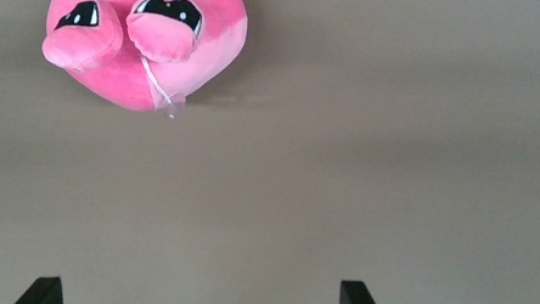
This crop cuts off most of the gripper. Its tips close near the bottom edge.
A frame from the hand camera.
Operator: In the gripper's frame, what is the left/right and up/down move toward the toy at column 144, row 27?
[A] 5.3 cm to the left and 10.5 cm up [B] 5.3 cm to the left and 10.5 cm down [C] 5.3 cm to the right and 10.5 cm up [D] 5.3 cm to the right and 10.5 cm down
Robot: A
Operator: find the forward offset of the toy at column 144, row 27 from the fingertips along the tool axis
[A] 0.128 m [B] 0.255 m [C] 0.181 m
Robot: C
